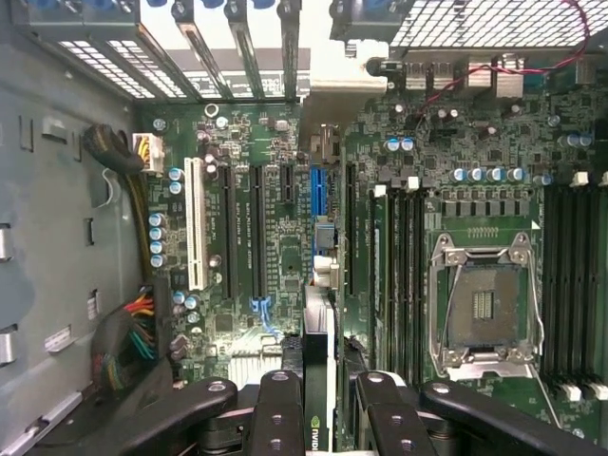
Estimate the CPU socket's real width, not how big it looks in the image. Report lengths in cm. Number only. 7.9
